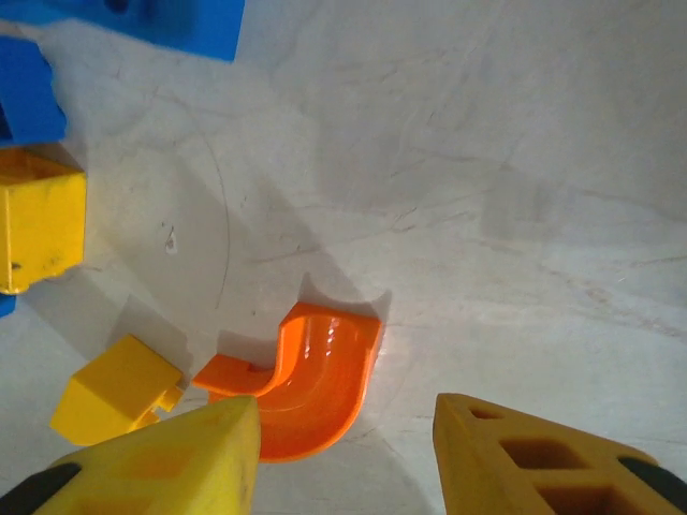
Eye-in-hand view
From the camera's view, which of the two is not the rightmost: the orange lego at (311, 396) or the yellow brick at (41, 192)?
the yellow brick
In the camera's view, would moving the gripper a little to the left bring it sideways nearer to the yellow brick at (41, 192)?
yes
